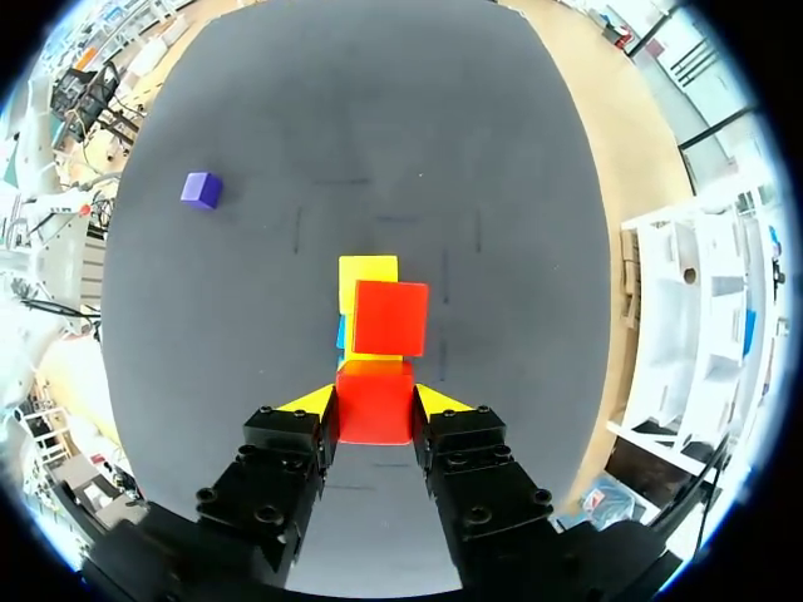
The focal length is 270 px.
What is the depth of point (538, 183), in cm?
22.8
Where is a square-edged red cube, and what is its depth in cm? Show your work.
Position in the image: (389, 307)
Opposite edges: (389, 354), (392, 282)
Size in the image = √((392 - 389)² + (354 - 282)²) = 72 px
Real size ≈ 3.0 cm
Depth = focal length · real size / size in the image = 270 · 3.0 / 72 = 11.2 cm
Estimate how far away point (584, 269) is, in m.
0.225
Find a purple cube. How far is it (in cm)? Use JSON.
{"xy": [202, 187], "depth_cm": 19.4}
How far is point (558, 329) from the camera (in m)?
0.222
